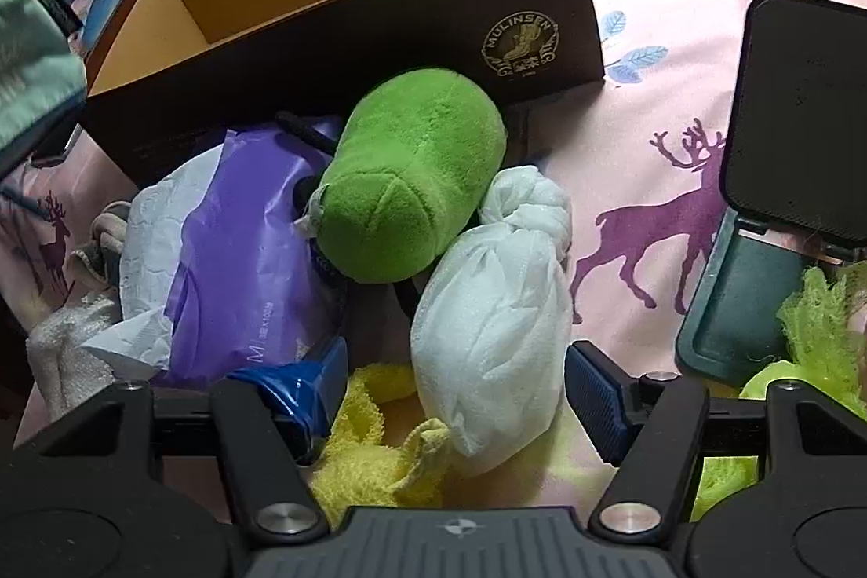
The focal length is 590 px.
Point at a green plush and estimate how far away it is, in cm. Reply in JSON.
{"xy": [408, 181], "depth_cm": 21.5}
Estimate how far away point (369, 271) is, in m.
0.220
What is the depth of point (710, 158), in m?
0.279
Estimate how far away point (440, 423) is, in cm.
17.1
